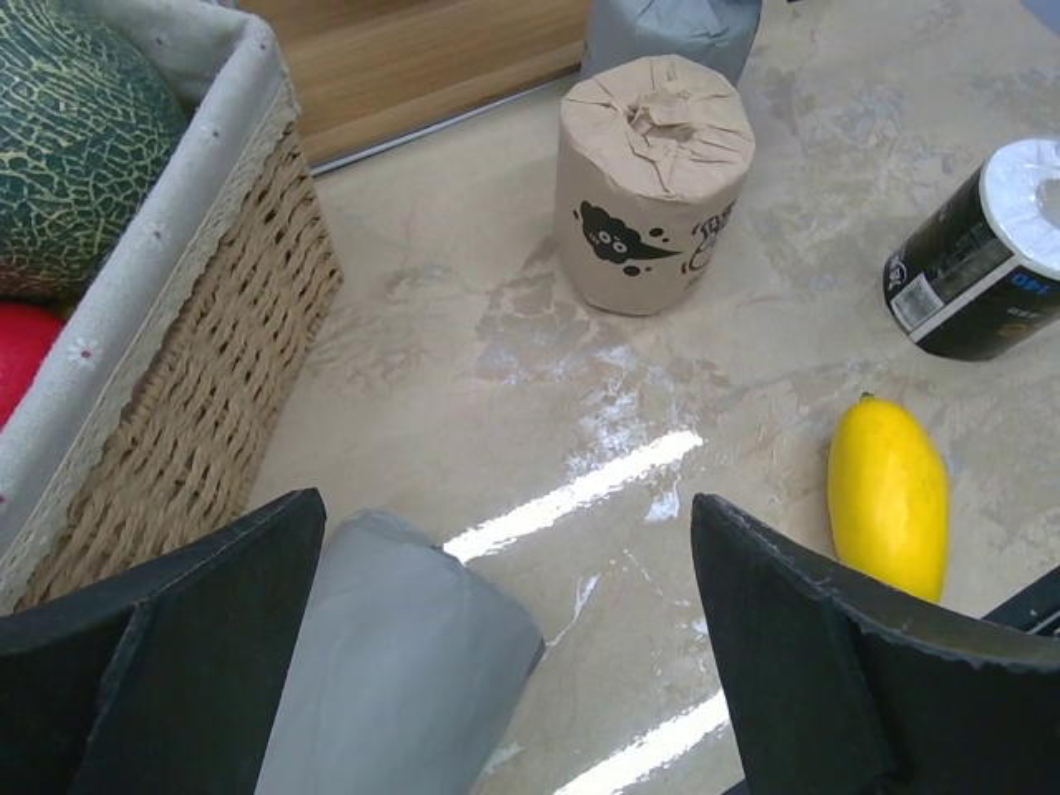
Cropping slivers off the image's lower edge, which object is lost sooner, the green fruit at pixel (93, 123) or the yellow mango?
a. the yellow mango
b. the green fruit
a
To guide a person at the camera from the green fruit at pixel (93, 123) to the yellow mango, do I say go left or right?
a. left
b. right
b
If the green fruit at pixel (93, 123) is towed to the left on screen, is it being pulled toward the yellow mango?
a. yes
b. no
b
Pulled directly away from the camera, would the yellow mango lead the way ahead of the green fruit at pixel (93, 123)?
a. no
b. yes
b
